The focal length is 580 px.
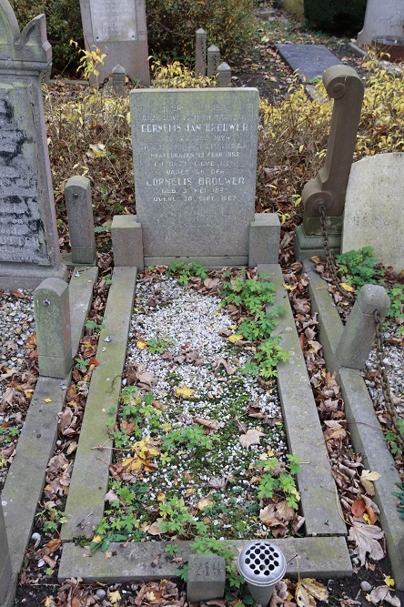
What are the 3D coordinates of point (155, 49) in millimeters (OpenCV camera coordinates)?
(-1013, -5489, 12547)

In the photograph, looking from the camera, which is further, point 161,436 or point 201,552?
point 161,436

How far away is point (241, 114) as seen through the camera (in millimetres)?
5312

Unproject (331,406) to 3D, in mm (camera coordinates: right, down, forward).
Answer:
(978, 775, 4375)

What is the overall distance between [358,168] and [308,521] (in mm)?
3510

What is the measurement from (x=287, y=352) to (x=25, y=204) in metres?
2.57

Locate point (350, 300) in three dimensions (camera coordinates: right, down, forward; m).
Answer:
(1.39, -0.03, 5.42)

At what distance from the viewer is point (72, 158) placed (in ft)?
23.2

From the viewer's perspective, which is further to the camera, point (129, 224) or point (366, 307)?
point (129, 224)

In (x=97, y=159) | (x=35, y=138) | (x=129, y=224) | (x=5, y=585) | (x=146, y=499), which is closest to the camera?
(x=5, y=585)

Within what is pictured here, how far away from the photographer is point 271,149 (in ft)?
23.8

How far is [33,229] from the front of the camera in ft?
17.0

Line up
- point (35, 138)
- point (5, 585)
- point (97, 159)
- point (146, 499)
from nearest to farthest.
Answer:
1. point (5, 585)
2. point (146, 499)
3. point (35, 138)
4. point (97, 159)

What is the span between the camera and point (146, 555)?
336cm

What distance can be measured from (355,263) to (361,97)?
5.11 ft

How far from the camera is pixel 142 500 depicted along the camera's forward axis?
12.2ft

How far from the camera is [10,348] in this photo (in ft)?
15.8

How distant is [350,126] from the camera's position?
5477 millimetres

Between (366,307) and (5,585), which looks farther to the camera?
(366,307)

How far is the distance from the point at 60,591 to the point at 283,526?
4.45 feet

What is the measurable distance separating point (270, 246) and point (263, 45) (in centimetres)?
1111

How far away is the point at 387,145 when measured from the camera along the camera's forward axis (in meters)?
7.28

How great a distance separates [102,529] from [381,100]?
6740 mm
